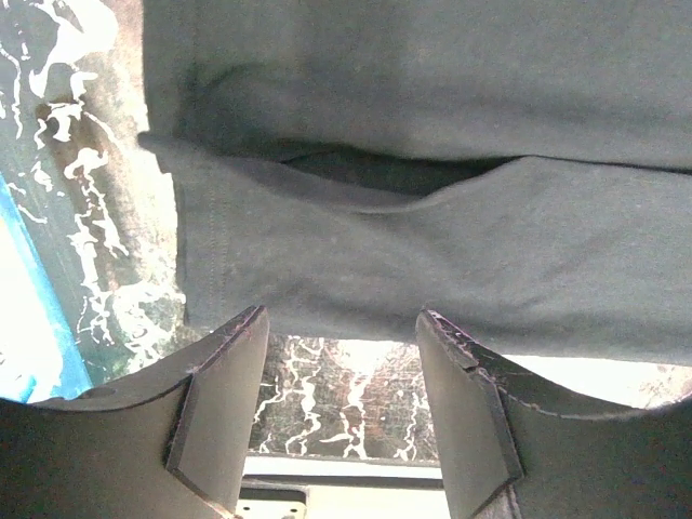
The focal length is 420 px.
The 3D distance between the blue strip at (22,325) and the surface at (385,378) comes to 20 cm.
The blue strip at (22,325) appears at a camera distance of 19 cm.
From where the picture was taken, the surface at (315,117) is about 19 cm away.
The surface at (385,378) has a depth from the camera of 28 cm.
